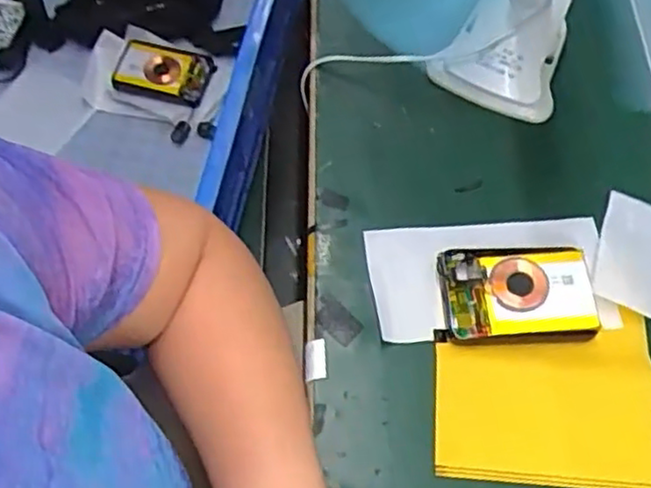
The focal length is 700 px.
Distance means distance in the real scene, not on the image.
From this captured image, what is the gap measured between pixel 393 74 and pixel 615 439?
32.7cm

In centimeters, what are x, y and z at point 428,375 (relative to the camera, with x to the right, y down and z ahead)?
(7.1, 9.0, 48.0)

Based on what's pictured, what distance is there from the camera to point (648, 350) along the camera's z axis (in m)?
0.485

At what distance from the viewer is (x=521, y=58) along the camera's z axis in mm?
567

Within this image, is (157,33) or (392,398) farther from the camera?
(157,33)

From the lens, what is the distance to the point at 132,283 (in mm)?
366

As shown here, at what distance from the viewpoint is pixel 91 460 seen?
30.7 cm

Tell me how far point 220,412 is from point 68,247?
0.447 ft

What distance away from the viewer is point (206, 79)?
0.821 meters

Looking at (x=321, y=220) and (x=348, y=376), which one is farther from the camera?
(x=321, y=220)

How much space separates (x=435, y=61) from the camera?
58.1cm

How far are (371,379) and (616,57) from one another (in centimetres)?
34.3

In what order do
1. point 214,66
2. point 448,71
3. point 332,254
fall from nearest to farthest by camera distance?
point 332,254 → point 448,71 → point 214,66

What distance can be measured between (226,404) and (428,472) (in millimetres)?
145

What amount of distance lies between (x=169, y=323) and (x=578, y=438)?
277mm

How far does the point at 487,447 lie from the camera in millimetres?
457

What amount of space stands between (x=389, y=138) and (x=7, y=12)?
54.2cm

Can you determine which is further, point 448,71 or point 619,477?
point 448,71

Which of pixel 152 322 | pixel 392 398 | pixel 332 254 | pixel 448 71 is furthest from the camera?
pixel 448 71

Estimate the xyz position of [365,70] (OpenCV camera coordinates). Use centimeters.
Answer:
(3.4, -14.6, 58.6)

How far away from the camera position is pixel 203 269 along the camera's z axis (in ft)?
1.376

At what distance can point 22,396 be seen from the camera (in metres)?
0.274

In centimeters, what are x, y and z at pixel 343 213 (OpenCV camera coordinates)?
(1.4, -2.3, 53.6)
